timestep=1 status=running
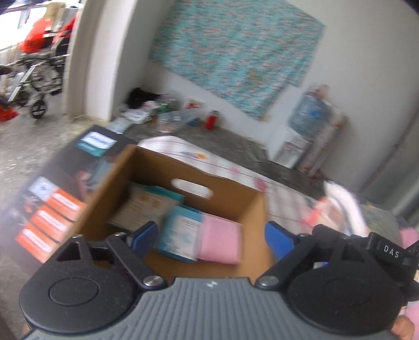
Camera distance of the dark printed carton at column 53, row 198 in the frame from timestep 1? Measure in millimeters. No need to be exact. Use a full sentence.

Looking through the camera, the dark printed carton at column 53, row 198 in the frame from timestep 1 is about 359 mm away.

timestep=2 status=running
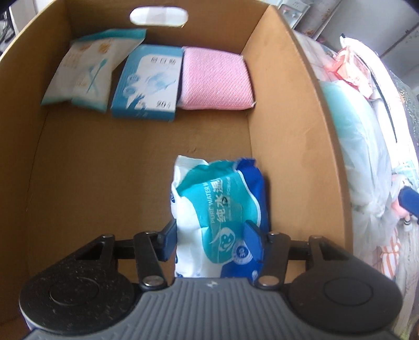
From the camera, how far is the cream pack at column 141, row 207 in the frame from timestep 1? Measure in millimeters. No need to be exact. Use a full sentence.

The distance between the camera and the cream pack at column 141, row 207 in the frame from timestep 1 comes out to 340 mm.

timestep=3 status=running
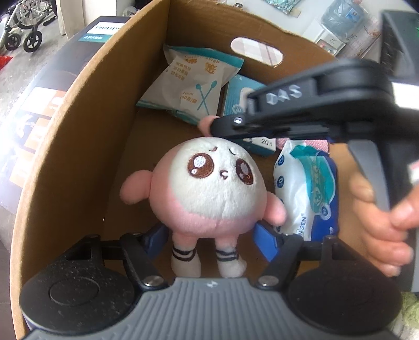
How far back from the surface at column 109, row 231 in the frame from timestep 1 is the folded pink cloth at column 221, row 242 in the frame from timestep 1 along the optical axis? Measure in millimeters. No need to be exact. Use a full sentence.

Behind the surface at column 109, row 231 in the frame from timestep 1, at a greater camera distance, sits the folded pink cloth at column 221, row 242 in the frame from timestep 1, by 60 mm.

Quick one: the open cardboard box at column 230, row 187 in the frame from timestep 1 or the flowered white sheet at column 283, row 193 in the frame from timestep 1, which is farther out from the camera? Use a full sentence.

For the flowered white sheet at column 283, row 193 in the frame from timestep 1 versus the open cardboard box at column 230, row 187 in the frame from timestep 1, the deeper object is the flowered white sheet.

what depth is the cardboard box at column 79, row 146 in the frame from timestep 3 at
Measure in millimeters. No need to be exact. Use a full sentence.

Along the camera's viewing axis, the cardboard box at column 79, row 146 in the frame from timestep 3 is 103 mm out.

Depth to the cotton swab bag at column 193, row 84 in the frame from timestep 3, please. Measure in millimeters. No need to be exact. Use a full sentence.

The cotton swab bag at column 193, row 84 in the frame from timestep 3 has a depth from the camera of 199 mm.

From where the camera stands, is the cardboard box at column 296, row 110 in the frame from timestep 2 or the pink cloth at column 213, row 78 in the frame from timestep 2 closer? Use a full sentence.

Measured from the camera, the closer of the cardboard box at column 296, row 110 in the frame from timestep 2 and the pink cloth at column 213, row 78 in the frame from timestep 2 is the cardboard box.

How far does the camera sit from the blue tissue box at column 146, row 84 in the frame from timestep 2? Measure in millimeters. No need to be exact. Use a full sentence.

In camera coordinates, the blue tissue box at column 146, row 84 in the frame from timestep 2 has a depth of 179 mm.

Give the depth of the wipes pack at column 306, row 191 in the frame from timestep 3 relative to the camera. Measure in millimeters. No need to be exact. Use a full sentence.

Measured from the camera, the wipes pack at column 306, row 191 in the frame from timestep 3 is 179 mm away.

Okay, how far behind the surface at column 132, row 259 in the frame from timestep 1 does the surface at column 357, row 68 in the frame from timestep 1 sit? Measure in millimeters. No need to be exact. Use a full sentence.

The surface at column 357, row 68 in the frame from timestep 1 sits deeper in the scene than the surface at column 132, row 259 in the frame from timestep 1, by 1244 mm.

